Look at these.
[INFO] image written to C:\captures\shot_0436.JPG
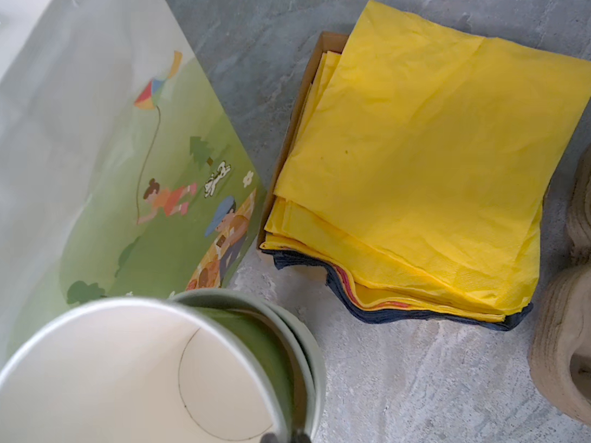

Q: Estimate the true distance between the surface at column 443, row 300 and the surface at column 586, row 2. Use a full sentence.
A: The actual distance between the surface at column 443, row 300 and the surface at column 586, row 2 is close to 351 mm.
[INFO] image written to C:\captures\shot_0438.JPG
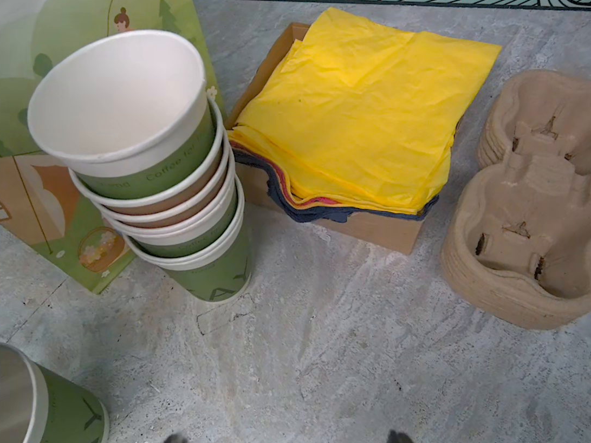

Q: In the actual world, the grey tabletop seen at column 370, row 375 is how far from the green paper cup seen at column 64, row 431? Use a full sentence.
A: Measured point to point, the grey tabletop seen at column 370, row 375 and the green paper cup seen at column 64, row 431 are 227 mm apart.
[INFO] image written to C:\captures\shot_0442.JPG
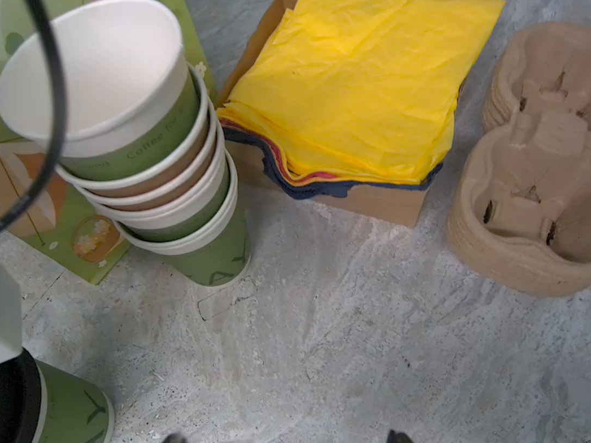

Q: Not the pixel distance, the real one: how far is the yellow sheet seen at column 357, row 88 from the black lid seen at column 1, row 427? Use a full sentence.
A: Measured in 3D, the distance from the yellow sheet seen at column 357, row 88 to the black lid seen at column 1, row 427 is 363 mm.
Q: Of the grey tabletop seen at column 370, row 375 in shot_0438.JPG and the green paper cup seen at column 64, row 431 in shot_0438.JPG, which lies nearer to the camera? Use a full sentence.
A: For the grey tabletop seen at column 370, row 375 in shot_0438.JPG versus the green paper cup seen at column 64, row 431 in shot_0438.JPG, closer to the camera is the green paper cup.
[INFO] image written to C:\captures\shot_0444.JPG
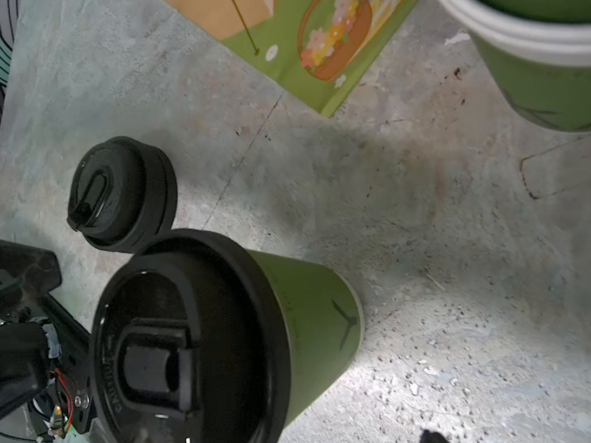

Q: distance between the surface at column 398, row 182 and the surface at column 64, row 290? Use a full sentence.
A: The estimated distance from the surface at column 64, row 290 to the surface at column 398, row 182 is 370 mm.
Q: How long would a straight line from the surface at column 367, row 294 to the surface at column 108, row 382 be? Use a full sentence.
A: distance from the surface at column 367, row 294 to the surface at column 108, row 382 is roughly 141 mm
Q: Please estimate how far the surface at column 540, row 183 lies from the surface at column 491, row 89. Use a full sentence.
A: The surface at column 540, row 183 and the surface at column 491, row 89 are 50 mm apart.
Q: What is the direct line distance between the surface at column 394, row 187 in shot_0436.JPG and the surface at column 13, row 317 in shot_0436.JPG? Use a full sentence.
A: As the crow flies, the surface at column 394, row 187 in shot_0436.JPG to the surface at column 13, row 317 in shot_0436.JPG is 276 mm.
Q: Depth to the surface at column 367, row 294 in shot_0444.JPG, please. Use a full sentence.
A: The depth of the surface at column 367, row 294 in shot_0444.JPG is 213 mm.
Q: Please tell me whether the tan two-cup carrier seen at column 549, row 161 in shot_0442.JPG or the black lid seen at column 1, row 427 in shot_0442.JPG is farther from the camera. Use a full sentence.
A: From the camera's viewpoint, the farther of the tan two-cup carrier seen at column 549, row 161 in shot_0442.JPG and the black lid seen at column 1, row 427 in shot_0442.JPG is the tan two-cup carrier.
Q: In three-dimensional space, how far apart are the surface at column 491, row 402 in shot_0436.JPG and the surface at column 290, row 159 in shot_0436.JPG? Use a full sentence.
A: The direct distance between the surface at column 491, row 402 in shot_0436.JPG and the surface at column 290, row 159 in shot_0436.JPG works out to 262 mm.
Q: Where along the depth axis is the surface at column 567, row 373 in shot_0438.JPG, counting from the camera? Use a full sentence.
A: From the lens, the surface at column 567, row 373 in shot_0438.JPG is about 298 mm away.
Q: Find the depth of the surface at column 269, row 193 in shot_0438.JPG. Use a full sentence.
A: The picture puts the surface at column 269, row 193 in shot_0438.JPG at a depth of 352 mm.
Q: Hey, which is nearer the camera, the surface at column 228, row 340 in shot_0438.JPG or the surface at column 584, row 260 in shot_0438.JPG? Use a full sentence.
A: Looking at the surface at column 228, row 340 in shot_0438.JPG and the surface at column 584, row 260 in shot_0438.JPG, the camera sits closer to the surface at column 584, row 260 in shot_0438.JPG.
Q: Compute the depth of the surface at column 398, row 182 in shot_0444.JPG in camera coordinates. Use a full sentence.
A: Seen from the camera, the surface at column 398, row 182 in shot_0444.JPG lies at a depth of 210 mm.
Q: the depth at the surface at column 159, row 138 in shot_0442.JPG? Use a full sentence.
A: The range from the camera to the surface at column 159, row 138 in shot_0442.JPG is 171 mm.
